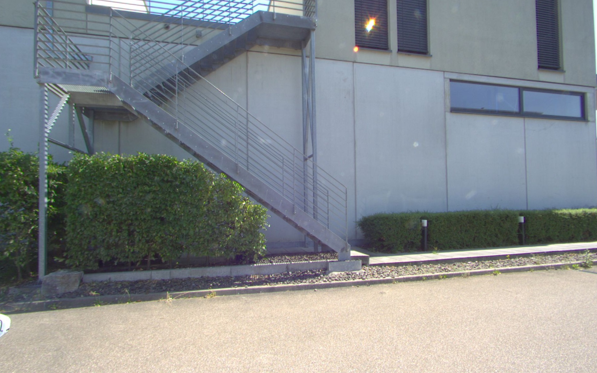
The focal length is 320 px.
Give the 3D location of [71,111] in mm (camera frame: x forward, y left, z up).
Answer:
(6024, 4251, 1348)

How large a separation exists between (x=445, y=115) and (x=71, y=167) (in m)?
9.37

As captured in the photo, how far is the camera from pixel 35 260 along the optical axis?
5420 millimetres

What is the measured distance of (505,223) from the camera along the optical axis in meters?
8.29

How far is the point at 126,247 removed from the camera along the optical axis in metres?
5.40

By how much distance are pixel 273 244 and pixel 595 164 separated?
11080 millimetres

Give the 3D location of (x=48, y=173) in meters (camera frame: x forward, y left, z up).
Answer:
(5.11, 3.99, 0.20)

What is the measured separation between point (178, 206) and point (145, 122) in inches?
122

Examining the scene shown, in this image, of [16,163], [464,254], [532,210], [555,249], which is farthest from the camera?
[532,210]

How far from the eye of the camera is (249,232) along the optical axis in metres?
5.63

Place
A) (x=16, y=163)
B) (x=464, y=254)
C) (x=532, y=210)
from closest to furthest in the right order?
1. (x=16, y=163)
2. (x=464, y=254)
3. (x=532, y=210)

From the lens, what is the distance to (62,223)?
19.1ft

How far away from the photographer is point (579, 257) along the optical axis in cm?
731

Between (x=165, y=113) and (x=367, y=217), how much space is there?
5516mm

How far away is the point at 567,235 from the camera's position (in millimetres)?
8781

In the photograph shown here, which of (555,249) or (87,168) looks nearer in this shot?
(87,168)

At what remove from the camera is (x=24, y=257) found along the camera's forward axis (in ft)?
19.4

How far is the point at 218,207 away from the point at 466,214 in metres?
6.08

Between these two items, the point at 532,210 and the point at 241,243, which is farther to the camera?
the point at 532,210

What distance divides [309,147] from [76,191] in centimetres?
516

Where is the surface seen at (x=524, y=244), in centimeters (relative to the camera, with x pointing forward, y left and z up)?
(837, -585, -145)

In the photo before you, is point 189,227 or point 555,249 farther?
point 555,249

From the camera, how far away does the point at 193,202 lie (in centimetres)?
537
